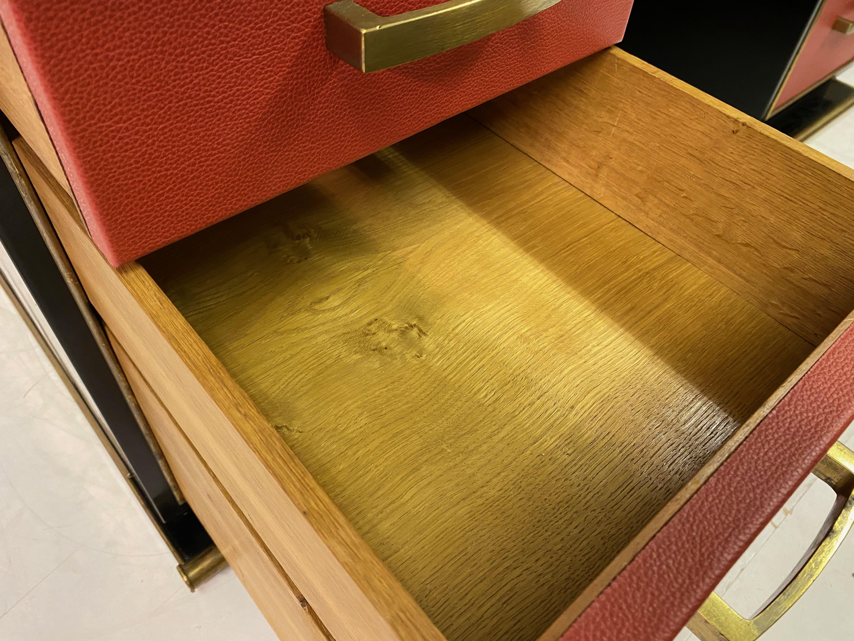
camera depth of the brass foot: 86.9 cm
